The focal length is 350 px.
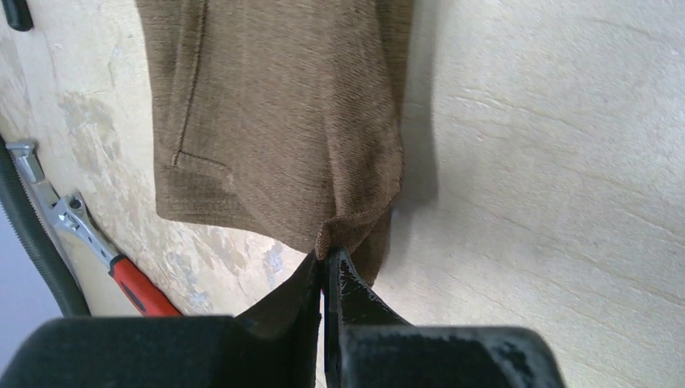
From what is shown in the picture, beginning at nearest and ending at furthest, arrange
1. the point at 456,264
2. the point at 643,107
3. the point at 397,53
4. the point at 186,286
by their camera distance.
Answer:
the point at 643,107
the point at 397,53
the point at 456,264
the point at 186,286

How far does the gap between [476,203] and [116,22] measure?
246 mm

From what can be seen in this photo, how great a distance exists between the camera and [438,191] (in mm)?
157

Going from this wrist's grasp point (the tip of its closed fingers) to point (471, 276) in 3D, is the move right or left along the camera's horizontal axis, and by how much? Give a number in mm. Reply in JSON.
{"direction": "right", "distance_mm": 66}

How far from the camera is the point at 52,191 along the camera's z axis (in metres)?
0.36

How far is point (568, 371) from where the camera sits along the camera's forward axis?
15.7cm

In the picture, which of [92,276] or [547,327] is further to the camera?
[92,276]

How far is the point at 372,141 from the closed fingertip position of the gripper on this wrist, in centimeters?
5.2

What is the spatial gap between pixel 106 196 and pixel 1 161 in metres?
0.17

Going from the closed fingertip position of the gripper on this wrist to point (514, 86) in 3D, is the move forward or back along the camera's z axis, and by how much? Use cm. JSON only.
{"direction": "back", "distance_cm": 2.1}

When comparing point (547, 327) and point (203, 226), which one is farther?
point (203, 226)

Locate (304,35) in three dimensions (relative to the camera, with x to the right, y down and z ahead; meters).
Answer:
(-0.018, -0.067, 0.144)

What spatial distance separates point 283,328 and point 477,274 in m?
0.12

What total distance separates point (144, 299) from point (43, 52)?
0.733ft

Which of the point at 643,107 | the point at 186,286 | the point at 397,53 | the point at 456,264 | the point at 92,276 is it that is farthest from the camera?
the point at 92,276

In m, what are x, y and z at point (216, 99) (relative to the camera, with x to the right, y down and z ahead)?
(-0.070, -0.052, 0.184)

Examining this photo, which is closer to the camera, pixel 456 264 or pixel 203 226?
pixel 456 264

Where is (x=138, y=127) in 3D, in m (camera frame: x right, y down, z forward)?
(-0.153, -0.051, 0.251)

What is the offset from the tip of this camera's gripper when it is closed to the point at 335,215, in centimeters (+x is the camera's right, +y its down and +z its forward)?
(0.2, -1.7, 1.3)

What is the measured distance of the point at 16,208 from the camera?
0.38 metres

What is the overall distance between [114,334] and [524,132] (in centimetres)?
13.8

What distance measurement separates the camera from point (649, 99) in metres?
0.11

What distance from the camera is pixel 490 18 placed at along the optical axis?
12.3cm

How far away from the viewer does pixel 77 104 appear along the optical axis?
0.925ft

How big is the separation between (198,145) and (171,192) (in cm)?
3.7

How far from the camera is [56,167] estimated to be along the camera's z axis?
0.34 metres

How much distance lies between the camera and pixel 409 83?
14.6 cm
